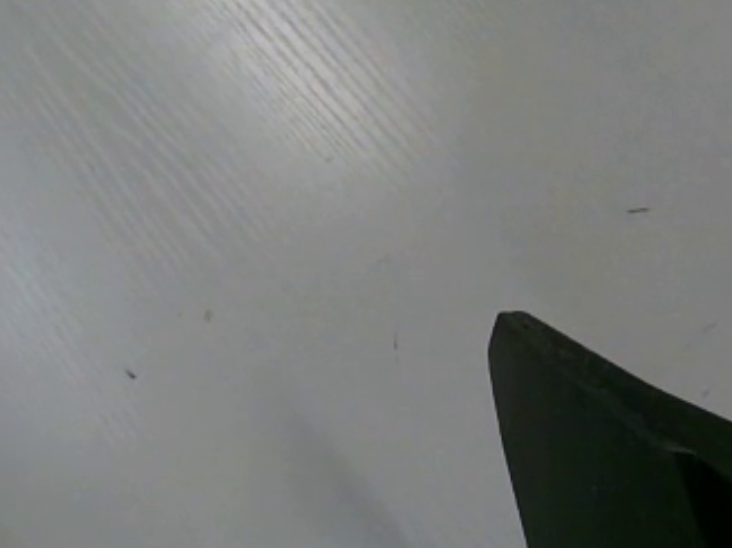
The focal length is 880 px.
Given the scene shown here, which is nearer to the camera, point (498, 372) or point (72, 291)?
point (498, 372)

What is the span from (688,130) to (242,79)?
0.16m

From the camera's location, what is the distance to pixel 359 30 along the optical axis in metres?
0.33

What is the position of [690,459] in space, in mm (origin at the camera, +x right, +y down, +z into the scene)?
(31, 18, 88)

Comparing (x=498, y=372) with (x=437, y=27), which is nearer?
(x=498, y=372)

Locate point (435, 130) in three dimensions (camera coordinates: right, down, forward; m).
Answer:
(0.025, -0.053, 0.323)

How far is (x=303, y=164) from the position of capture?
1.074ft

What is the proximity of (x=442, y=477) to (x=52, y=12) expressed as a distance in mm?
234

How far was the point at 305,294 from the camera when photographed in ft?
1.08

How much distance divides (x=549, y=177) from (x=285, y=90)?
0.10 m

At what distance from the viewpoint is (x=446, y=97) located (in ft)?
1.06

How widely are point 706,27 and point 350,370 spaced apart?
175 mm

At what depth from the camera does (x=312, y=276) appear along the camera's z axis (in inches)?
12.91

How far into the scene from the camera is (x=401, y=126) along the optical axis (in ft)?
1.06

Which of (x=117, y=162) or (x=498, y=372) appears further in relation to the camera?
(x=117, y=162)

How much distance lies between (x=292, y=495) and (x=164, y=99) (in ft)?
0.52

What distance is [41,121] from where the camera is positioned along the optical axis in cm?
33.5

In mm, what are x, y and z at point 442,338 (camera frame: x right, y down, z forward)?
(27, 23, 325)

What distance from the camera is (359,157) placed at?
32.6 cm

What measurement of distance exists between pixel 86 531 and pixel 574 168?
0.751 feet

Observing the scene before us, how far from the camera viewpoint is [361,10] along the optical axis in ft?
1.06
